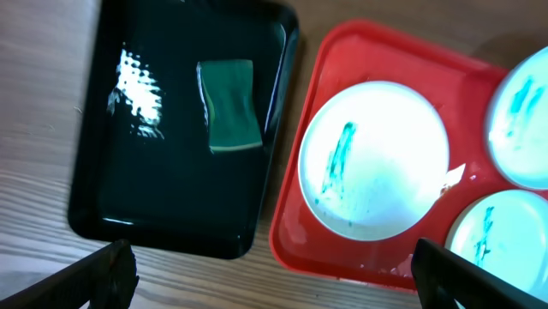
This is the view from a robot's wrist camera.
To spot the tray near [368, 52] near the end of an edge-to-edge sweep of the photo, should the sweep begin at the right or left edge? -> Left.
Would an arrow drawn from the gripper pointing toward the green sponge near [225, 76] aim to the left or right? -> Left.
